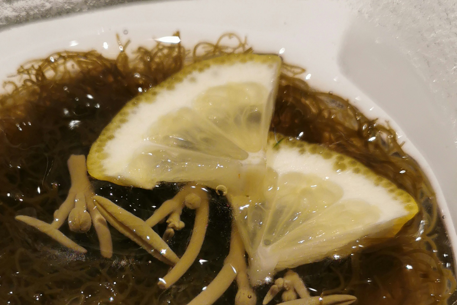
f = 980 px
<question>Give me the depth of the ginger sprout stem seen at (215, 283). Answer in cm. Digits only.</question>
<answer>13.8</answer>
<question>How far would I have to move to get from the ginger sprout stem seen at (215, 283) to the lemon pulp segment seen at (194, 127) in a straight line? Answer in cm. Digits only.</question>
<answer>2.3</answer>
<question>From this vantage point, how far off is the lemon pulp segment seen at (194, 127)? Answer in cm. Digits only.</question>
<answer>14.3</answer>
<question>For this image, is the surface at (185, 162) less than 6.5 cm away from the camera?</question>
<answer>No.</answer>
